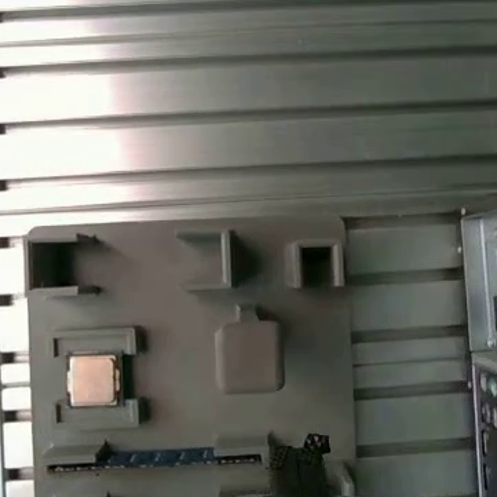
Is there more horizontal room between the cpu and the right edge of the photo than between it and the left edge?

yes

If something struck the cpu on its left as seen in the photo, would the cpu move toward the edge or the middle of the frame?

the middle

